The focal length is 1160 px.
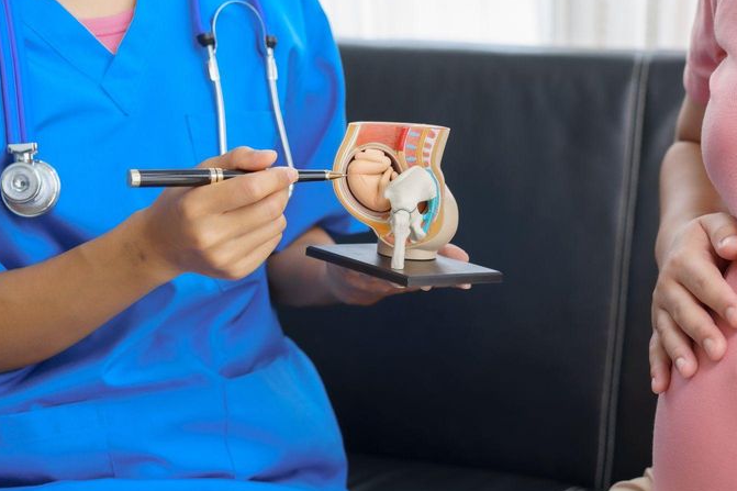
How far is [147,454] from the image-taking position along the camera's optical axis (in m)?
1.10

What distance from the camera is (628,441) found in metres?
1.54

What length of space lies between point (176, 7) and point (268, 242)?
327mm

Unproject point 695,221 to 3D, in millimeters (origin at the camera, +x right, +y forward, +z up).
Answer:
(305, 1069, 23)

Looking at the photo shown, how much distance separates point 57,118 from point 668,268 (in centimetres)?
59

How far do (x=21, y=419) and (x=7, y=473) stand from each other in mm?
53

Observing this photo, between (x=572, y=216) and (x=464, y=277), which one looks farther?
(x=572, y=216)

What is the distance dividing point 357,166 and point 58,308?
0.31 m

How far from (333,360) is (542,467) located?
337mm

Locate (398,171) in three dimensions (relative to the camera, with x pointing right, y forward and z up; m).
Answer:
(0.03, 1.15, 0.07)

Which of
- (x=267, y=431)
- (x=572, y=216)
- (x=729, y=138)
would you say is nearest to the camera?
(x=729, y=138)

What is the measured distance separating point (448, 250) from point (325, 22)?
1.06 feet

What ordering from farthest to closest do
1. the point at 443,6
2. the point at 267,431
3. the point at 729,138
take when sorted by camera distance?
1. the point at 443,6
2. the point at 267,431
3. the point at 729,138

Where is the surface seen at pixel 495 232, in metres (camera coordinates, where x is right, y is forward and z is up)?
(0.18, 1.59, 0.02)

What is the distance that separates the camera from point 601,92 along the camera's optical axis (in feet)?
5.16

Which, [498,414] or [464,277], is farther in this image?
[498,414]

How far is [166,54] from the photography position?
1.18m

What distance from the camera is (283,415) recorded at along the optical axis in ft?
3.89

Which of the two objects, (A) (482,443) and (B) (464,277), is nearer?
(B) (464,277)

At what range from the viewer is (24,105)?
3.56 feet

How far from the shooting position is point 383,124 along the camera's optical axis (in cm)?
115

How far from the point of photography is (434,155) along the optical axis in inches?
44.2

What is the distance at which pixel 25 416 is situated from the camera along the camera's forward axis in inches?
42.4
